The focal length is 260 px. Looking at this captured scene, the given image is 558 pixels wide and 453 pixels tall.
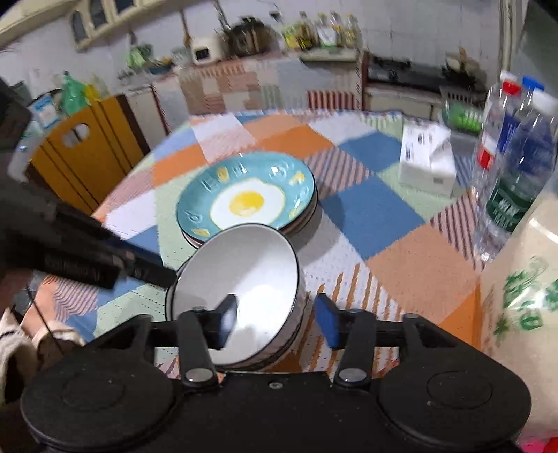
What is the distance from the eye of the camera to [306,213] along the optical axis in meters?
0.312

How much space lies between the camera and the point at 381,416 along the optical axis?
42 mm

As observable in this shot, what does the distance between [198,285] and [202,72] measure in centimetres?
151.1

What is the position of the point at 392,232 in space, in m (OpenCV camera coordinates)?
(0.154, -0.012, 0.320)

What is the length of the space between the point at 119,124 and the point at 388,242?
0.811m

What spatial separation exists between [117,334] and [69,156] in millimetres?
768

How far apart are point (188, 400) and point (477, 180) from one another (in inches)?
17.84

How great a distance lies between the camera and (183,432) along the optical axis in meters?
0.038

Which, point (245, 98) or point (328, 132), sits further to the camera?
point (245, 98)

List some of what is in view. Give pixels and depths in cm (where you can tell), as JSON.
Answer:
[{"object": "white carton", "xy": [427, 164], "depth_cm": 32.9}, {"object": "white bowls", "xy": [241, 296]}, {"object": "printed plastic bag", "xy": [523, 307]}]

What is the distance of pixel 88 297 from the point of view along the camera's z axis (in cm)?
33.1

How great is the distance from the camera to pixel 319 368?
0.748ft

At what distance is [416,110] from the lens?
104.4cm

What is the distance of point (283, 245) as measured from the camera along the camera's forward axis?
0.602 ft

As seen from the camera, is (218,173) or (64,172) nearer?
(218,173)

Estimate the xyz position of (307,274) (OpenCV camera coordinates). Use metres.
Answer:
(0.038, 0.039, 0.305)

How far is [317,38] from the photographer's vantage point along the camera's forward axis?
1.185m

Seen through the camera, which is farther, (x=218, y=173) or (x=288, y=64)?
(x=288, y=64)
